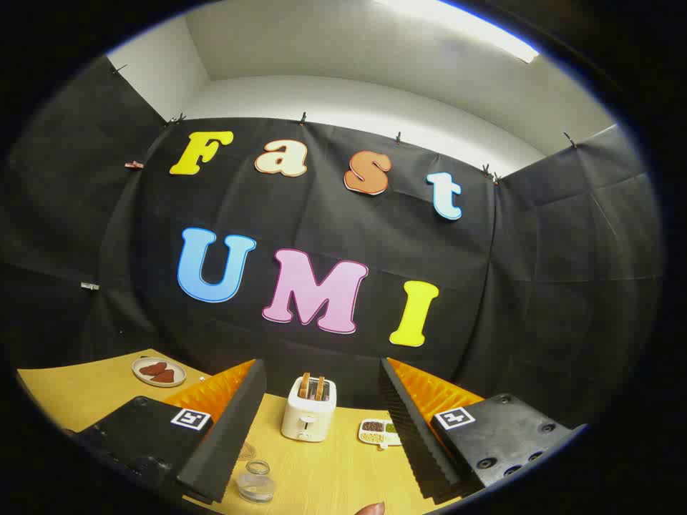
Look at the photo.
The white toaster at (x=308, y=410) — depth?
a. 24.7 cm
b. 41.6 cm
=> b
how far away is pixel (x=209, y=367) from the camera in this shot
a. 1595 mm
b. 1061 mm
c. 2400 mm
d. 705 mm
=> d
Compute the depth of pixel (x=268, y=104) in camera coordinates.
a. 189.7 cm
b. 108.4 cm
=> b
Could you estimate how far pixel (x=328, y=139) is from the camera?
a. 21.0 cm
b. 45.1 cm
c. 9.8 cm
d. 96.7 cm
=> d
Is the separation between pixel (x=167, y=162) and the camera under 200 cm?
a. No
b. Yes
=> b
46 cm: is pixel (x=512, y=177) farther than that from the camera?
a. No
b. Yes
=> b
